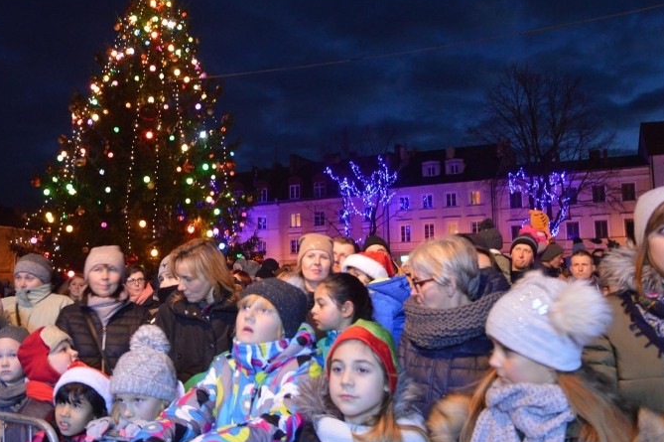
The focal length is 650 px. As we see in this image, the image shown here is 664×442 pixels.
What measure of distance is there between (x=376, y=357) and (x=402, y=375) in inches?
7.3

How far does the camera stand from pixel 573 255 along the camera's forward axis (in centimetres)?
936

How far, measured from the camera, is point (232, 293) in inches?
198

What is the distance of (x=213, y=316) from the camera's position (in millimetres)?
4831

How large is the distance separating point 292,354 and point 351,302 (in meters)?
0.94

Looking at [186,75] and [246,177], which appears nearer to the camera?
[186,75]

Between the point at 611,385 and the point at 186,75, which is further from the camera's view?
the point at 186,75

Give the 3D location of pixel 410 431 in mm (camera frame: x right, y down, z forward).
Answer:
(350, 944, 2945)

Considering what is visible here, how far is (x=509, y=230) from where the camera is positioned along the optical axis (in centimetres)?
4827

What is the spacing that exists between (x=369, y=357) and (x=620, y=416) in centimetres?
109

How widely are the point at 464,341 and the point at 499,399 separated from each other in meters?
0.95

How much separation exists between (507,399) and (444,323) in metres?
0.95

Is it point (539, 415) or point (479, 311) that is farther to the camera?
point (479, 311)

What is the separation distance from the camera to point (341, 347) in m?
3.16

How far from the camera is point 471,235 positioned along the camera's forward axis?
5712mm

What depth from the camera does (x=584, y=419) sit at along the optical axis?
2.47m

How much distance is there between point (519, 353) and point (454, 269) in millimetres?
1183

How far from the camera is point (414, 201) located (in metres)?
51.8

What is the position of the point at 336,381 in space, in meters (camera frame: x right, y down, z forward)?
(0.02, 0.76, 3.08)

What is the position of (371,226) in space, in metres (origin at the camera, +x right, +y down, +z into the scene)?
(2.71, 0.40, 44.71)

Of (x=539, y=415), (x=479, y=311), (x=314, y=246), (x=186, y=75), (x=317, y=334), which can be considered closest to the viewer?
(x=539, y=415)

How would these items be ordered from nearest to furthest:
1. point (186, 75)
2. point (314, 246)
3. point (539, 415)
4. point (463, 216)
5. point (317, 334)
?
point (539, 415), point (317, 334), point (314, 246), point (186, 75), point (463, 216)

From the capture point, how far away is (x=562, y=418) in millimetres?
2418
